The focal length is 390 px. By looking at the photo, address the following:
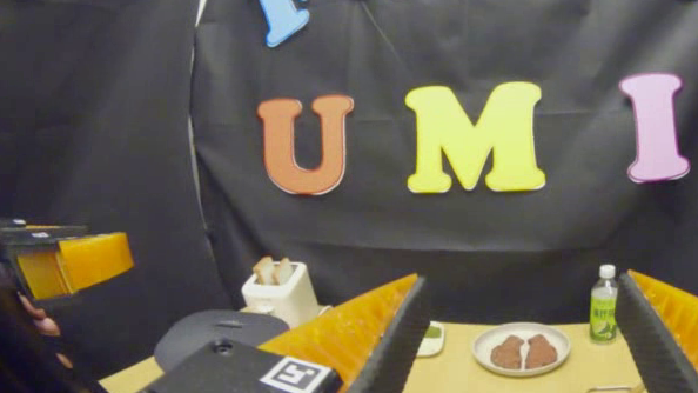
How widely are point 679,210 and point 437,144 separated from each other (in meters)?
0.693

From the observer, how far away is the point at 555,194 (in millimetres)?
856

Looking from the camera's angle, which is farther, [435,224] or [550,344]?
[435,224]

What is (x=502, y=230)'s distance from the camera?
0.927 metres

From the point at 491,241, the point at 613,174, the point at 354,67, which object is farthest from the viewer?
the point at 354,67

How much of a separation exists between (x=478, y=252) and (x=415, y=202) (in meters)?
0.227

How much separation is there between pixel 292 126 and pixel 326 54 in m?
0.262

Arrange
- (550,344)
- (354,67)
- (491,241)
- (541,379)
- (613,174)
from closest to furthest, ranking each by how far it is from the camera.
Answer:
1. (541,379)
2. (550,344)
3. (613,174)
4. (491,241)
5. (354,67)

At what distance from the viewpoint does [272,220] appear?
47.89 inches

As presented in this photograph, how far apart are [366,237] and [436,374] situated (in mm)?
496

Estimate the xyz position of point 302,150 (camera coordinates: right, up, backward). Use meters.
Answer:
(-0.144, 0.149, -1.139)

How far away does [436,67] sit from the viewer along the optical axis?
965 mm

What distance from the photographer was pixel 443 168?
99.4 centimetres

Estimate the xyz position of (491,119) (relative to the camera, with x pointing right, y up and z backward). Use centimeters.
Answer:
(37.2, 23.0, -92.5)

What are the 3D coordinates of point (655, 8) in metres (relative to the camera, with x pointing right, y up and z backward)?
(0.793, 0.582, -0.655)

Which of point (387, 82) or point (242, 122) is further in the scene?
point (242, 122)

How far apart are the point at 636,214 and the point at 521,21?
0.683 metres

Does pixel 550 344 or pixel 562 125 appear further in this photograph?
pixel 562 125

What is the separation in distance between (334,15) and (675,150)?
108.8cm

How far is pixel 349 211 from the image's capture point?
1.104 metres

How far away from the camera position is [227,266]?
1.341 meters

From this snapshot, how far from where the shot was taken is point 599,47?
75.6 cm

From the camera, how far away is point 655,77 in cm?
68.0
